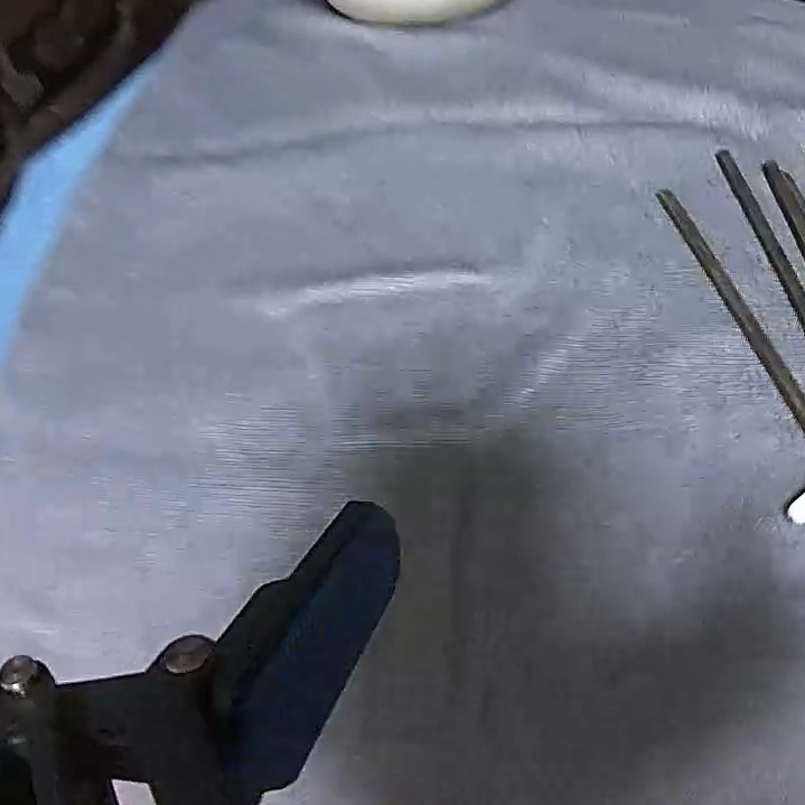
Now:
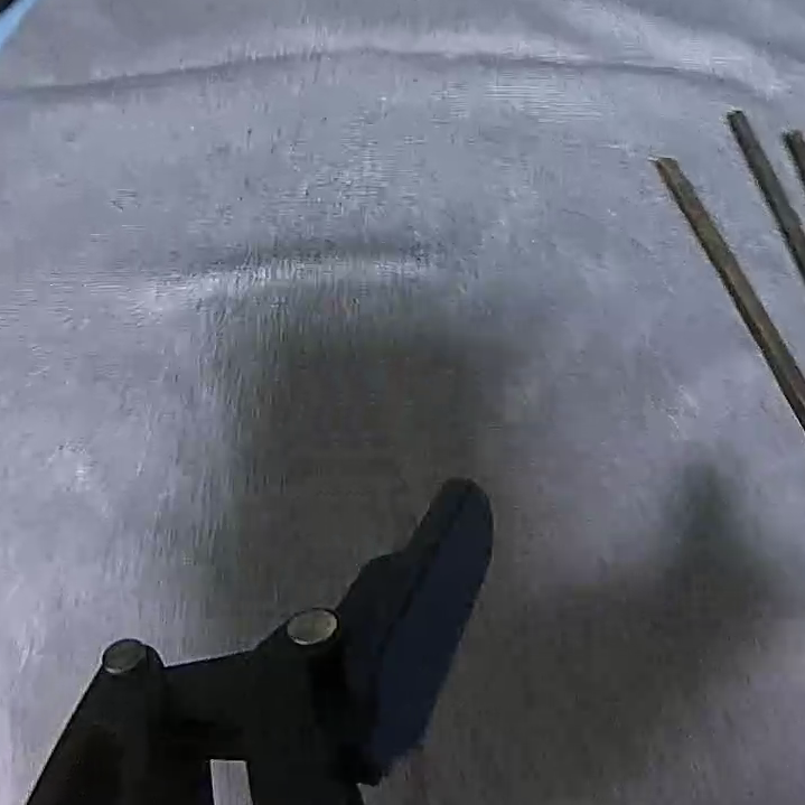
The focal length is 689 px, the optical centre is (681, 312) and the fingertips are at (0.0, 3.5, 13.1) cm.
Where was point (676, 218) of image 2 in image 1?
[673, 234]
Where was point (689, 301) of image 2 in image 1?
[683, 295]
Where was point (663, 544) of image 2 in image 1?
[659, 466]
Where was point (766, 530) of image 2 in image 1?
[741, 457]
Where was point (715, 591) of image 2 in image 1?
[699, 501]
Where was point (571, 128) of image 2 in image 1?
[591, 172]
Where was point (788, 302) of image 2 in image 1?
[763, 292]
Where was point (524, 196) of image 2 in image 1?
[554, 224]
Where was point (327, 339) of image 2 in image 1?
[404, 331]
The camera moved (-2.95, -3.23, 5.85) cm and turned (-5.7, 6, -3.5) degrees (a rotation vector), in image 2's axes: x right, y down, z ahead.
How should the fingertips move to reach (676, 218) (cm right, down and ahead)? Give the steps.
Match in image 1: (673, 234)
Lens distortion: small
With the camera's turn undone = (673, 234) rotated by (5.7, -6, 3.5) degrees = (607, 160)
Parallax in x = 607 - 676 = -69 px
Pixels from centre = 607 - 681 = -74 px
Depth = (focal length · move right - pixels from centre · move ahead) / parallax = (689 · (-2.95) - (-74) · 5.85) / (-69) = (-2032.55 - (-432.9)) / (-69) = -1599.65 / (-69) = 23.2 cm
Right of the camera = (x - centre x) · depth / focal length = (676 - 681) · 23.2 / 689 = -0.2 cm
Down from the camera = (y - centre y) · depth / focal length = (218 - 312) · 23.2 / 689 = -3.2 cm
Offset = (right, down, depth) - fingertips = (-0.2, -3.2, 23.2) - (0.0, 3.5, 13.1) = (-0.2, -6.7, 10.1) cm
Between the fingers? no
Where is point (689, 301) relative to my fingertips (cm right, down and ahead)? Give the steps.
Match in image 1: (683, 295)
Lens distortion: small
With the camera's turn undone = (683, 295) rotated by (5.7, -6, 3.5) degrees = (613, 224)
Parallax in y = 224 - 301 = -77 px
Pixels from centre = 224 - 312 = -88 px
Depth = (focal length · move down - pixels from centre · move ahead) / parallax = (689 · (-3.23) - (-88) · 5.85) / (-77) = (-2225.47 - (-514.8)) / (-77) = -1710.67 / (-77) = 22.2 cm
Right of the camera = (x - centre x) · depth / focal length = (689 - 681) · 22.2 / 689 = 0.3 cm
Down from the camera = (y - centre y) · depth / focal length = (301 - 312) · 22.2 / 689 = -0.4 cm
Offset = (right, down, depth) - fingertips = (0.3, -0.4, 22.2) - (0.0, 3.5, 13.1) = (0.3, -3.9, 9.1) cm
Between the fingers? no
